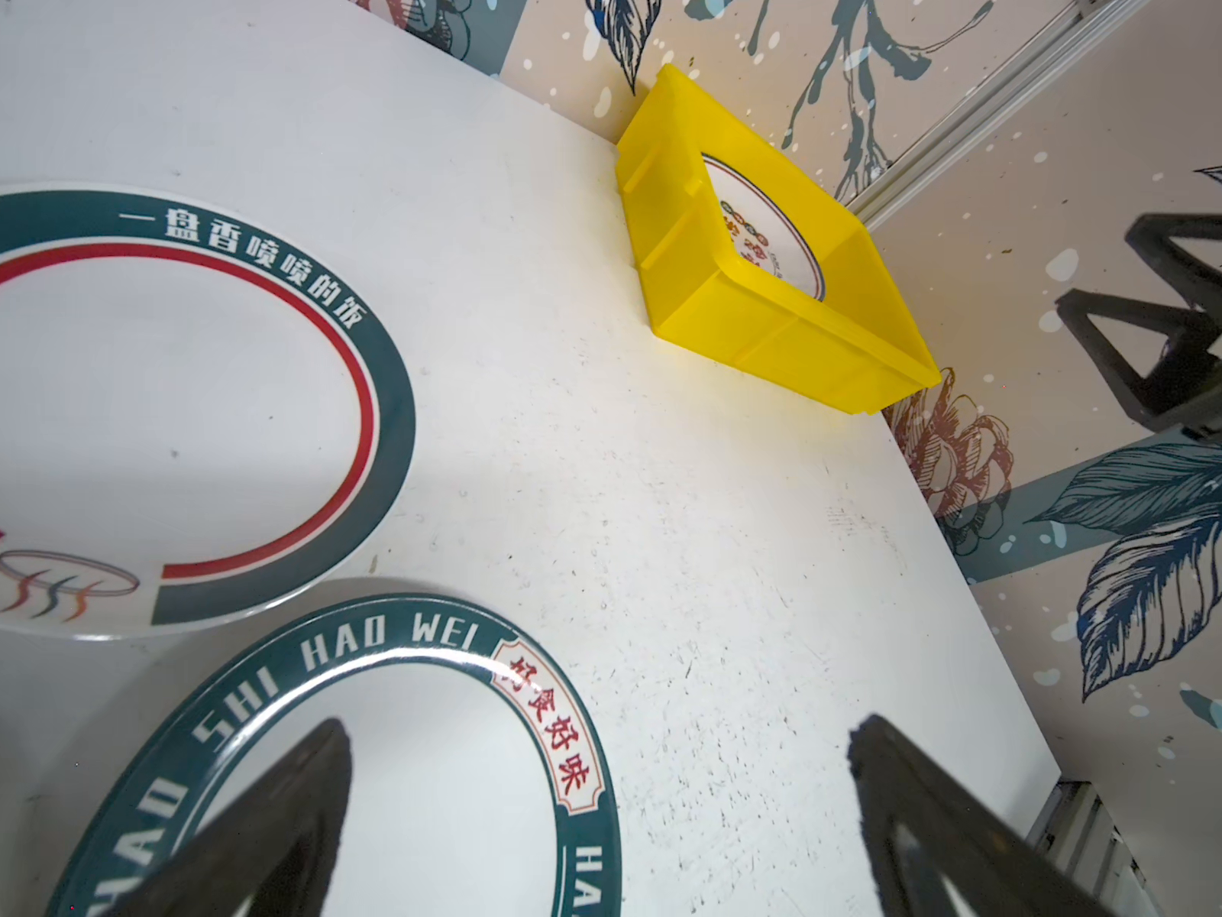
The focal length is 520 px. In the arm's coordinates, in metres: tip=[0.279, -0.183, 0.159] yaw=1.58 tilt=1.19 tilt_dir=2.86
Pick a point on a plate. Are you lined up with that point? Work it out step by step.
Plate: pixel (141, 393)
Spot straight below the gripper: (361, 801)
Offset right in the picture ≈ -0.118 m
Offset up in the picture ≈ 0.125 m
Picture right, in the arm's axes = (cos(yaw), sin(yaw)) = (cos(1.58), sin(1.58)) = (-0.009, 1.000)
Picture up, in the arm's axes = (-sin(yaw), cos(yaw)) = (-1.000, -0.009)
Move = offset right * picture right + offset up * picture up = -0.118 * (-0.009, 1.000) + 0.125 * (-1.000, -0.009) = (-0.124, -0.119) m
Target = tip + move = (0.279, -0.183) + (-0.124, -0.119) = (0.155, -0.302) m
Distance to move = sqrt((-0.124)^2 + (-0.119)^2) = 0.172 m
Lined up (within 0.02 m)? 0.172 >= 0.02, so no
